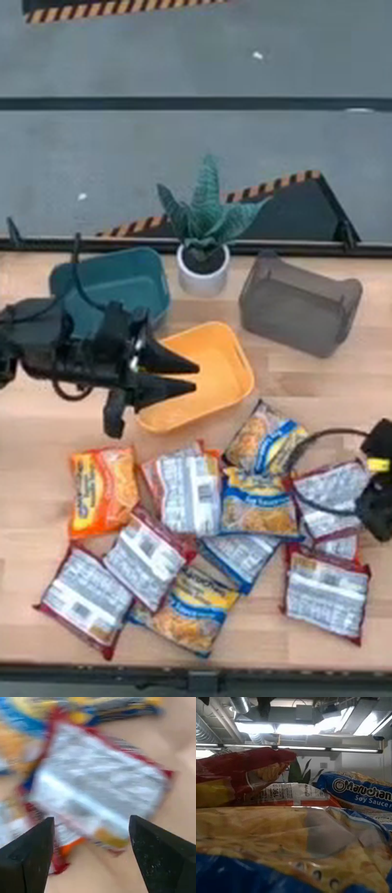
the red-and-white packet @ (98, 795) side relative to gripper (left/right): Right.
fingertip plane to the red-and-white packet @ (98, 795): 8.5 cm.
